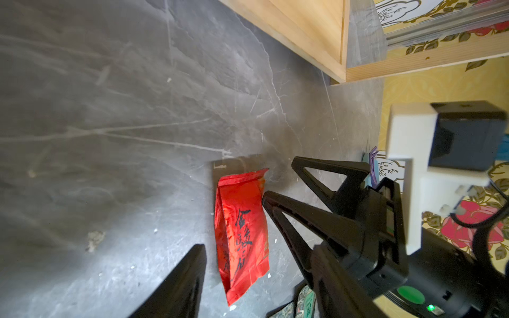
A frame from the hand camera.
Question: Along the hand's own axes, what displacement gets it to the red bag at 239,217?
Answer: left by 0.014m, down by 0.024m and forward by 0.048m

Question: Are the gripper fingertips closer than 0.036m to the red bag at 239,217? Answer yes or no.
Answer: no

